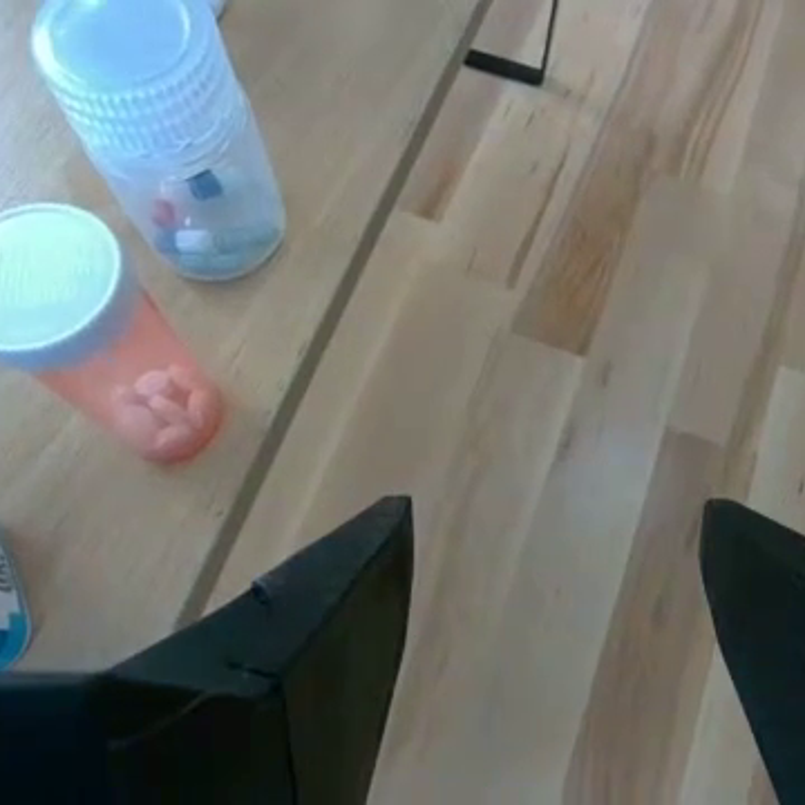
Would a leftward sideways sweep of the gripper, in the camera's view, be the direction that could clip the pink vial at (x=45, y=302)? Yes
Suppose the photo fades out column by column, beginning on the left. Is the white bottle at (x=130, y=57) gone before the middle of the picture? Yes
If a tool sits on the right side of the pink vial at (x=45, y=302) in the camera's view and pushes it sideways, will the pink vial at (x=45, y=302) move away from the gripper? Yes
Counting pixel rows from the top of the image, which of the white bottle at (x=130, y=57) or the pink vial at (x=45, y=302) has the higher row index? The pink vial
